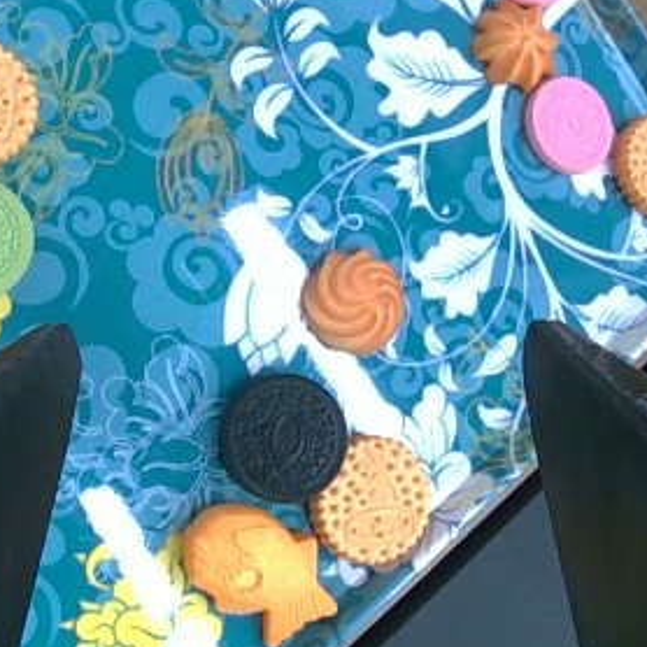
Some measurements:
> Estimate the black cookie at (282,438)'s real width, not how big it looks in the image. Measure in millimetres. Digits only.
45
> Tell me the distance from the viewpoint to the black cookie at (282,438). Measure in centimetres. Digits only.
32.4
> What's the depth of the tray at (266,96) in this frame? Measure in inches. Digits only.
14.2
